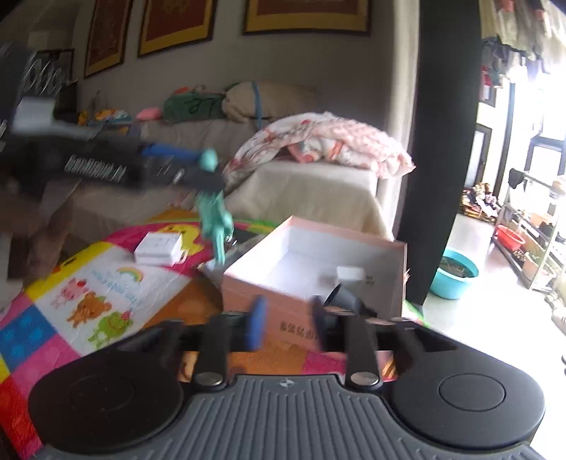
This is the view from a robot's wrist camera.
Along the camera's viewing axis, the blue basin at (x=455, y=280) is 111.8 cm out.
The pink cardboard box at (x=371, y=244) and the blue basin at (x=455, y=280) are 102.5 cm apart.
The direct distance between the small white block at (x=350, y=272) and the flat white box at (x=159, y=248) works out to 30.6 cm.
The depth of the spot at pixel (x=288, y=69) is 116.4 cm.
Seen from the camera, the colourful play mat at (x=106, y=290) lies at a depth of 31.8 cm.
